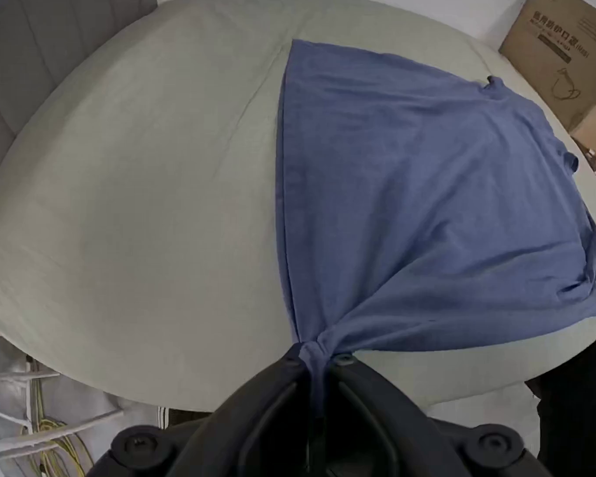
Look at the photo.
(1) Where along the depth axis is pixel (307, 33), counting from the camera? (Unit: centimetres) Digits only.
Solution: 38.5
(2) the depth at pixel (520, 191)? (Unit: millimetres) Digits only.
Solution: 251
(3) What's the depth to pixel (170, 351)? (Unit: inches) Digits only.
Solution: 6.4
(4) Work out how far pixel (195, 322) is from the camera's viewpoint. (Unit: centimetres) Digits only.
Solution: 17.2
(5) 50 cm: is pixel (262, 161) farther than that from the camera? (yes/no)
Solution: No
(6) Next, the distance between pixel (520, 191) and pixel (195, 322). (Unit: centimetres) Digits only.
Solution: 41.8
